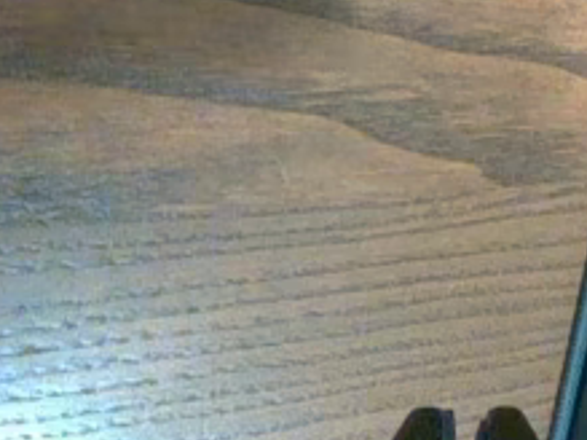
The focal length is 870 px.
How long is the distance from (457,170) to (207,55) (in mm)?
49

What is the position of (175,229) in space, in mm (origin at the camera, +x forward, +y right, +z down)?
(136, -17, 1)

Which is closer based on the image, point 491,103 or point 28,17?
point 28,17

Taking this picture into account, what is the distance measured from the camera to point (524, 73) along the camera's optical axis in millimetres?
151

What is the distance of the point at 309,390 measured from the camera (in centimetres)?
15.4

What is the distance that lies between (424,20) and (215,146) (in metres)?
0.040

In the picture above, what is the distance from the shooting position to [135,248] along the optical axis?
0.134 m

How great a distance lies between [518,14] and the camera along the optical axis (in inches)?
5.79

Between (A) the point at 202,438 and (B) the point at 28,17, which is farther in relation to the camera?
(A) the point at 202,438

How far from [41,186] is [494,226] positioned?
78mm

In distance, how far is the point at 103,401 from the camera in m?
0.140

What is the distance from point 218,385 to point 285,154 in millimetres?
39

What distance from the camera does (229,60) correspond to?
131mm

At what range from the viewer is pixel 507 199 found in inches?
6.24

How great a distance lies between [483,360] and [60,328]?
0.255 ft

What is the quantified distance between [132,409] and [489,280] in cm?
6.6

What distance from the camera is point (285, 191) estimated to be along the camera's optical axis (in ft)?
0.461

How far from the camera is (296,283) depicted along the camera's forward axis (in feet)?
0.480

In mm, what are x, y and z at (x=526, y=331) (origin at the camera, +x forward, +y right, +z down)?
(170, 46, 22)

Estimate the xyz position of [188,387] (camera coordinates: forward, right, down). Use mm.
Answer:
(145, -15, 26)

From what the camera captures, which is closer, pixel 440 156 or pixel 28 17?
pixel 28 17
